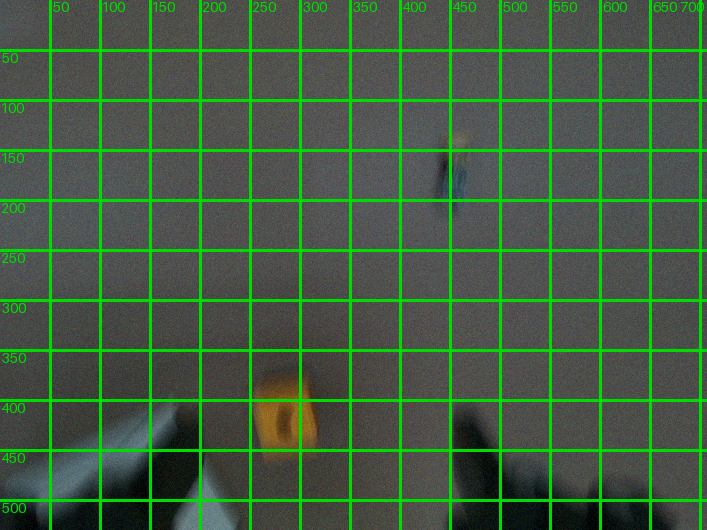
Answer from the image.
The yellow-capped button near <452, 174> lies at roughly 21.6 inches from the camera.
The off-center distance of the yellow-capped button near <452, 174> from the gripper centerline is 5.5 inches right.
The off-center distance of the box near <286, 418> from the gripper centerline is 3.1 inches left.
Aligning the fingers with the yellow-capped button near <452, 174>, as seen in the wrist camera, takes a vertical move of 5.3 inches up.
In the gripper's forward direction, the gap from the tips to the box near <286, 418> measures 15.4 inches.
